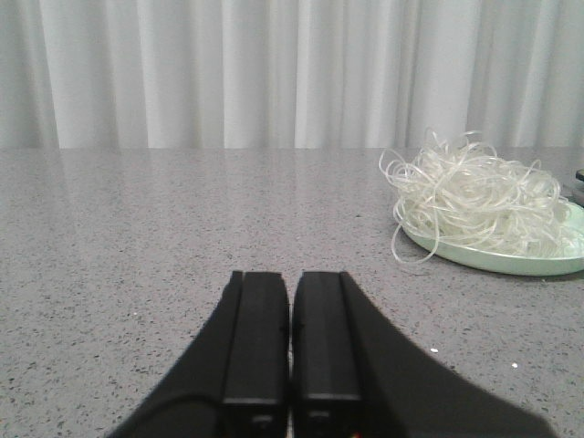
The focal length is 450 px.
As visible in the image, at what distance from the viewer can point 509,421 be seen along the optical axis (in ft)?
0.20

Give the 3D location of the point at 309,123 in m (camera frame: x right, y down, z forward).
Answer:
(0.030, -0.132, 0.787)

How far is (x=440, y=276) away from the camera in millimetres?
351

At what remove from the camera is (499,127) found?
82.1cm

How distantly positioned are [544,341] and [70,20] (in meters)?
0.78

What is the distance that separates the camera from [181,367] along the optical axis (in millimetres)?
77

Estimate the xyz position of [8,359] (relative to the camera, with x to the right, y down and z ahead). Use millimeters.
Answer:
(-164, 92, 259)

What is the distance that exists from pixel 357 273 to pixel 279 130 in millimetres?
494

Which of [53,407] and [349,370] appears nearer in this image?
[349,370]

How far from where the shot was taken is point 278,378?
7.7cm

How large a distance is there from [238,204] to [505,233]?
0.28 m

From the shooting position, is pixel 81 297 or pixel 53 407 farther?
pixel 81 297

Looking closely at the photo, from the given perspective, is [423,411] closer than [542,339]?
Yes

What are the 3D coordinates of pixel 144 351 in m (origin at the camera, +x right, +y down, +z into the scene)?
(-0.087, 0.090, 0.266)

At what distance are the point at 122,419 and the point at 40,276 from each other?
183mm

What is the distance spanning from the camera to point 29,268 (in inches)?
14.34

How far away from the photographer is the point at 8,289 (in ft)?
1.09

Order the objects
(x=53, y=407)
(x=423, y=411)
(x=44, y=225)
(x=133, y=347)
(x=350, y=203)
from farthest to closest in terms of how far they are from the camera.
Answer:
(x=350, y=203) > (x=44, y=225) > (x=133, y=347) > (x=53, y=407) > (x=423, y=411)

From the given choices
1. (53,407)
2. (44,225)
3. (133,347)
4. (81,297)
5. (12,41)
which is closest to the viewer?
(53,407)

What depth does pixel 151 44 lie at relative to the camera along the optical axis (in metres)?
0.74

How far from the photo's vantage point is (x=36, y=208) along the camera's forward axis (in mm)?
501

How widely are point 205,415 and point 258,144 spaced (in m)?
0.76

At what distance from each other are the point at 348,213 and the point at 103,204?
278mm
